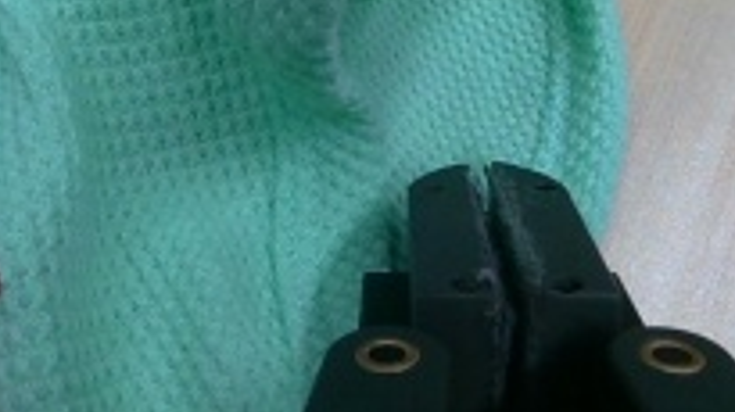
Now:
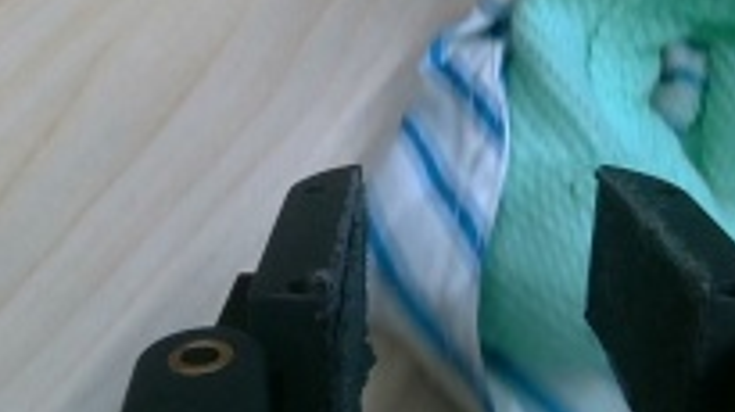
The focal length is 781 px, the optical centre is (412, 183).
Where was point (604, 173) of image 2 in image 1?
out of view
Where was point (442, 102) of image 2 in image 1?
out of view
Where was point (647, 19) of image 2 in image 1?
out of view
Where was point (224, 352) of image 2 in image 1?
on the gripper
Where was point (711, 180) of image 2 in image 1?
out of view
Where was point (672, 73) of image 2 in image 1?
out of view
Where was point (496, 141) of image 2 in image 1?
out of view
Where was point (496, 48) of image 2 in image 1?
out of view
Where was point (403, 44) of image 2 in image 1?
out of view
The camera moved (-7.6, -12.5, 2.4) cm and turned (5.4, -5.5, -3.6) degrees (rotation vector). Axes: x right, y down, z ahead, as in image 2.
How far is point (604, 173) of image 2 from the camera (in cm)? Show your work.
Match in image 1: out of view, so can't triangulate
Depth by eye: about 10.1 cm
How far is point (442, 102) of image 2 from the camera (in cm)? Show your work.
Match in image 1: out of view, so can't triangulate
Depth by eye: about 13.3 cm
